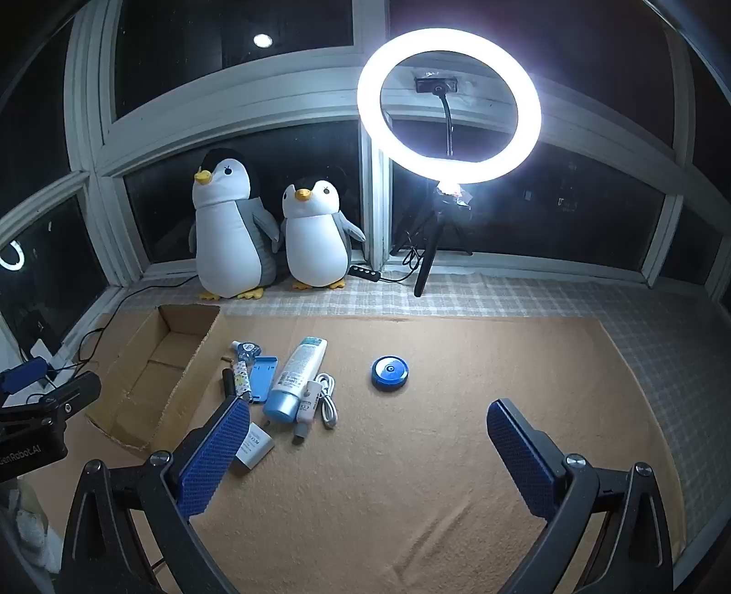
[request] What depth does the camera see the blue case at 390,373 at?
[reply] 0.373 metres
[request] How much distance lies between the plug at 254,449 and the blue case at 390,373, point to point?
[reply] 0.200 metres
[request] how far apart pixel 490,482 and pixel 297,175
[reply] 0.616 metres
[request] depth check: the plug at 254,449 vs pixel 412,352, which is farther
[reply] pixel 412,352
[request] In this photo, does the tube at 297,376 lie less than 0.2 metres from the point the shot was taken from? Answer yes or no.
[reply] no
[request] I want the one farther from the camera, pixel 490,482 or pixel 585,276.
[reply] pixel 585,276
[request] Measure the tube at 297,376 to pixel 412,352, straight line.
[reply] 0.173 metres
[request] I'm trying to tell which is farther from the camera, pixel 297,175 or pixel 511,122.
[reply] pixel 297,175
